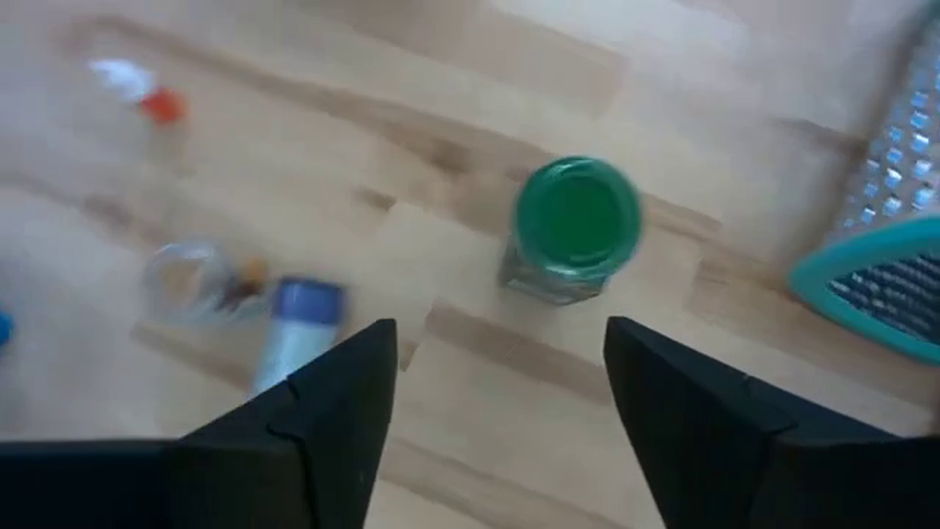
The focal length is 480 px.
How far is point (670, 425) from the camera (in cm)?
8.0
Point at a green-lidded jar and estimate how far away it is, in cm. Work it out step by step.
Pixel: (576, 221)
Endpoints: (513, 208), (633, 254)
Apparent size = √((633 − 513)² + (254 − 208)²) = 129 px
Real size ≈ 4.3 cm
Distance from the camera = focal length × real size ÷ apparent size = 480 × 4.3 ÷ 129 = 16.0 cm
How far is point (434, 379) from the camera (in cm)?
26.2
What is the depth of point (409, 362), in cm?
26.4
